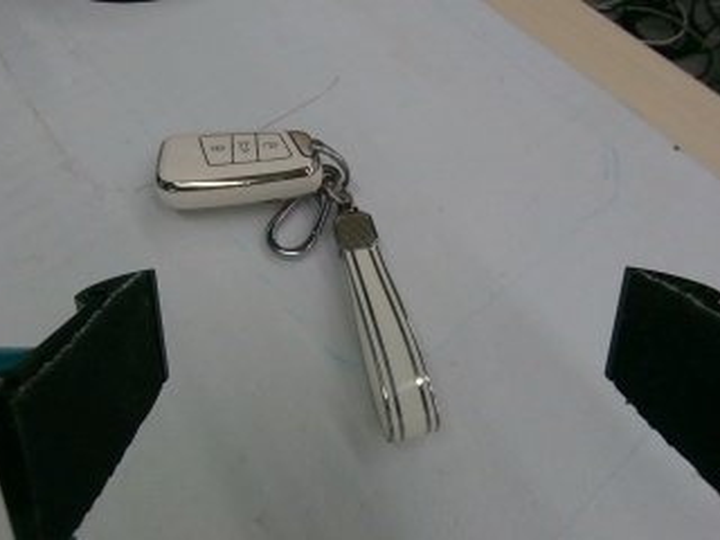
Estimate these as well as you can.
Pulling the cream car key fob toward the side edge of the photo it's closest to: right or left?
left
If the camera were level and pointing due south, would the cream car key fob be toward the west or east?
east
